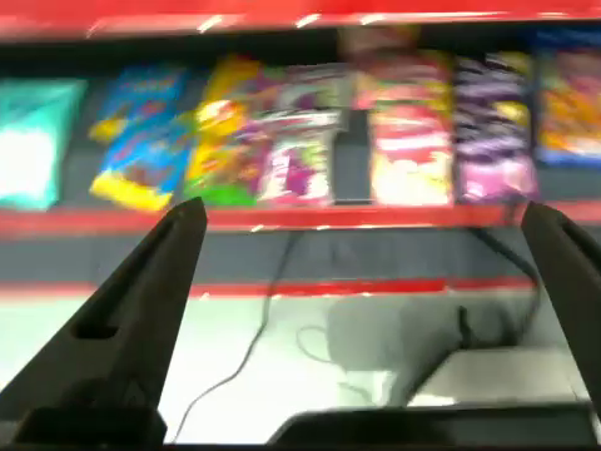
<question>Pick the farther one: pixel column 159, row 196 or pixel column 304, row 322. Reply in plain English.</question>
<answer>The more distant is pixel column 304, row 322.</answer>
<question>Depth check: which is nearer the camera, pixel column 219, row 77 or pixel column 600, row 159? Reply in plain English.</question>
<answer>Pixel column 600, row 159 is nearer.</answer>
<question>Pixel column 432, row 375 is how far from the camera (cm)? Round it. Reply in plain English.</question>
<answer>That's 80 cm.</answer>
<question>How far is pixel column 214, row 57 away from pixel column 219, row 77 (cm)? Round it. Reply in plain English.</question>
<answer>About 5 cm apart.</answer>
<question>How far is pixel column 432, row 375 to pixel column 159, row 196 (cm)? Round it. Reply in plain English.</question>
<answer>Looks like 61 cm.</answer>
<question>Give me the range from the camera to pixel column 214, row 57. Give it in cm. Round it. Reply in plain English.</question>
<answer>70 cm or so.</answer>
